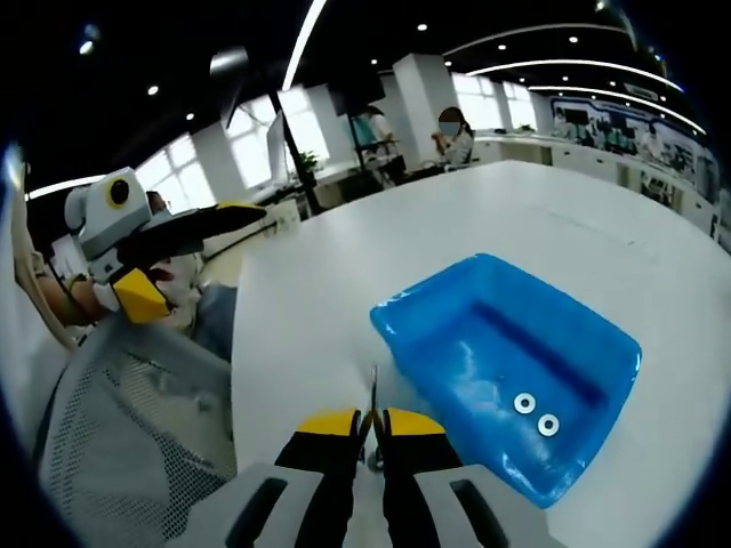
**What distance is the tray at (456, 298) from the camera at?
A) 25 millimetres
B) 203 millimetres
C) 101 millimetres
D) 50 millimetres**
B

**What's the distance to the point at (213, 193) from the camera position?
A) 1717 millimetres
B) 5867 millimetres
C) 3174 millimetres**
C

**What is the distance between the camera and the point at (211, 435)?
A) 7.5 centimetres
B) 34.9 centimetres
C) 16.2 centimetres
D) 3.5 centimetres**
C

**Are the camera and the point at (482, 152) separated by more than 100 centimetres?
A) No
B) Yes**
B

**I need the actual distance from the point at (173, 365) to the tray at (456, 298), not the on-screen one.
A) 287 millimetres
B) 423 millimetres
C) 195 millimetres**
A

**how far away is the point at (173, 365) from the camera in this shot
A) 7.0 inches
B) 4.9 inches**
A

